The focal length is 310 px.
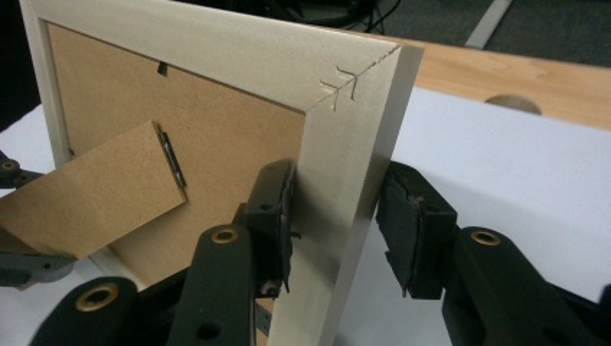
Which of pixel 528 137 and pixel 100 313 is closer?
pixel 100 313

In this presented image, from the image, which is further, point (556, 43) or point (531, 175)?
point (556, 43)

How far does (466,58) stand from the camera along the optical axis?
345 millimetres

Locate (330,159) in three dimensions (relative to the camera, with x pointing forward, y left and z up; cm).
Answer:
(9.0, -0.7, 0.4)

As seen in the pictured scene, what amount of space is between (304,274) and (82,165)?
15.1 centimetres

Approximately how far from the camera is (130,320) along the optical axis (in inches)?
2.11

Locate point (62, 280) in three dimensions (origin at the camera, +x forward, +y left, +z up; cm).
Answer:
(25.9, 20.2, -9.0)

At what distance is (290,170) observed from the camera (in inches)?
3.81

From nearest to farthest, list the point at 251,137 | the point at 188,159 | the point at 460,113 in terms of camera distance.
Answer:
the point at 251,137 < the point at 188,159 < the point at 460,113

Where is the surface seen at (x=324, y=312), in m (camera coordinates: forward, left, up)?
(0.099, -0.006, -0.044)

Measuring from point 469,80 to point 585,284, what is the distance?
0.708 ft

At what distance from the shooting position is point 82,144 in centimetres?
23.1

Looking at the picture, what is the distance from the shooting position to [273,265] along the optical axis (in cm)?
7.5

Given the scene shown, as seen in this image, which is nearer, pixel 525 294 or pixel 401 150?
pixel 525 294

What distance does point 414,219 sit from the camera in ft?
0.249

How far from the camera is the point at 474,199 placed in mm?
228

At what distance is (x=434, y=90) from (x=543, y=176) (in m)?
0.140

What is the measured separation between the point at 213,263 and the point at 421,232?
47 mm

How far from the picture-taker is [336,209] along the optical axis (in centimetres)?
9.1

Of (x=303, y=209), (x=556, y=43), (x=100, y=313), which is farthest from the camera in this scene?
(x=556, y=43)

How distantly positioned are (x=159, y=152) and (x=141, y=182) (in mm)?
20

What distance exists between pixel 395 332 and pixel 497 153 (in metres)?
0.159

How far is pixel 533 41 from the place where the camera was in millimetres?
1211
